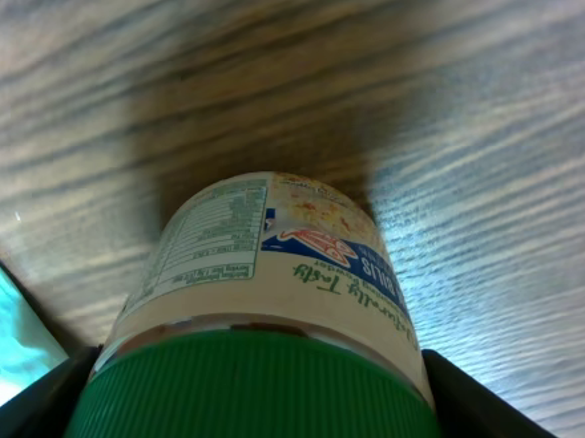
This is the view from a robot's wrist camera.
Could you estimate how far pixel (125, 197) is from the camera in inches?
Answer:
4.8 inches
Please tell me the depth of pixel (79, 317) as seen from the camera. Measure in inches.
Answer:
5.7 inches
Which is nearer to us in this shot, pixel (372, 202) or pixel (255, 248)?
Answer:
Pixel (255, 248)
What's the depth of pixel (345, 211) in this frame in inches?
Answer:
4.3 inches
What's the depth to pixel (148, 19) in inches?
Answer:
3.8 inches
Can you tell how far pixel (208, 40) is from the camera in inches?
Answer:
3.9 inches
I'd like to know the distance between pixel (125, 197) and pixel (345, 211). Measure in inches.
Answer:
2.4 inches
